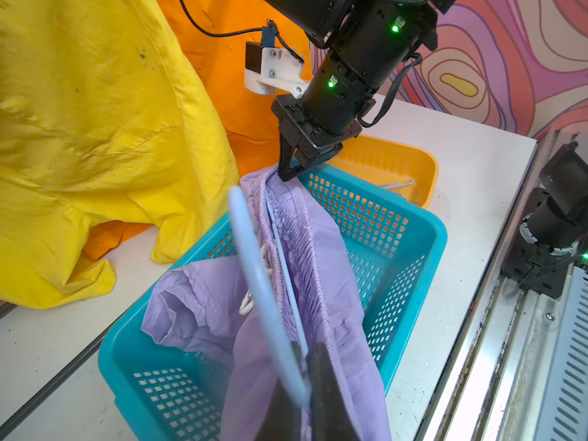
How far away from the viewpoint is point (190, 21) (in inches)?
11.29

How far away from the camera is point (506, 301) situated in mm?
341

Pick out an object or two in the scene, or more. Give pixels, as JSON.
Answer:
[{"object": "pale blue hanger", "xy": [254, 259]}]

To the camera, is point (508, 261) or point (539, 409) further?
point (508, 261)

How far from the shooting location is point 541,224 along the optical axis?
35.2 cm

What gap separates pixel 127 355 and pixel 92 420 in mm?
138

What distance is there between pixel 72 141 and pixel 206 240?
16.0 centimetres

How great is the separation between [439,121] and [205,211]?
58.3 centimetres

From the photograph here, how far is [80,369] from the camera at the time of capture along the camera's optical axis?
0.362m

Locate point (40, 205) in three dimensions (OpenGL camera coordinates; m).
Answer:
(-0.325, 0.018, -0.327)

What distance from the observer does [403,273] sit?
346 millimetres

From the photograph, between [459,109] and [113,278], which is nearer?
[113,278]

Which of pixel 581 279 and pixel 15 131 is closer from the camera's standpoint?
pixel 15 131

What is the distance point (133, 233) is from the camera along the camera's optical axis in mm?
492

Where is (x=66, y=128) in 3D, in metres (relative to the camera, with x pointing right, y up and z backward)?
(-0.209, 0.079, -0.233)

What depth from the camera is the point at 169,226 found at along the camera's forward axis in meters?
0.430

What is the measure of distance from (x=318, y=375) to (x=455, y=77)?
0.748 metres

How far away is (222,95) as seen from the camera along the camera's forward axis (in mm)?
393
